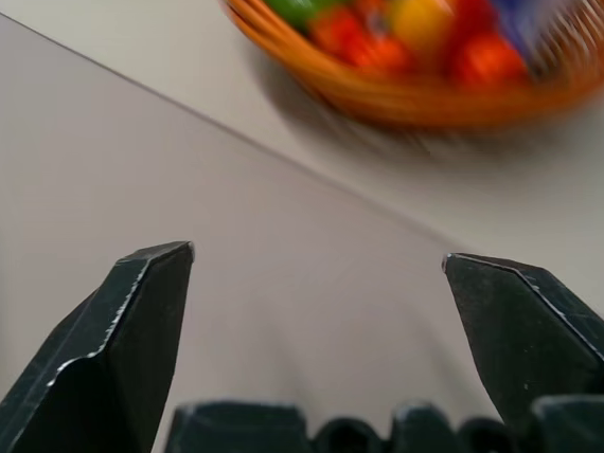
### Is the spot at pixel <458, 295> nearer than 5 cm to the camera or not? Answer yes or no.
no

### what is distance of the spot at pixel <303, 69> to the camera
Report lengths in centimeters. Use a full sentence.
Along the camera's viewing axis, the spot at pixel <303, 69> is 25.5 cm out.

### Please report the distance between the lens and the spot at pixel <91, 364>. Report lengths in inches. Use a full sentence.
The spot at pixel <91, 364> has a depth from the camera of 2.2 in.

